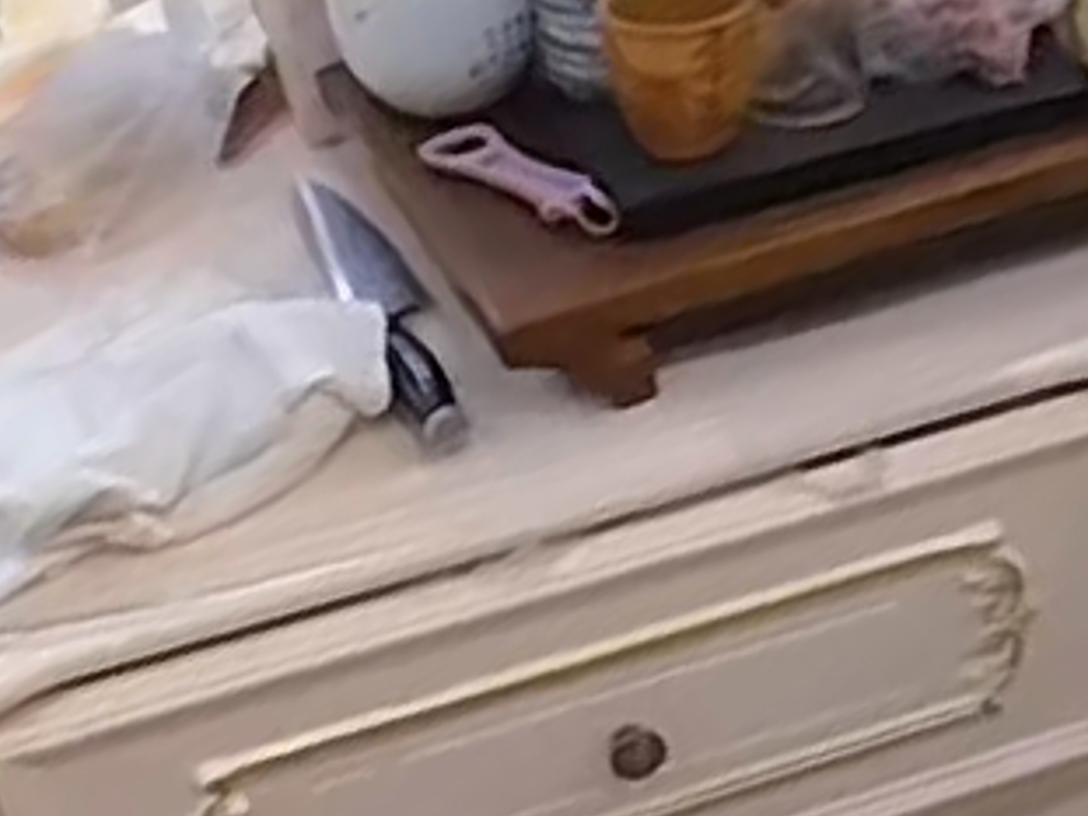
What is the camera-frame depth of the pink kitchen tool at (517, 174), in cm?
104.1
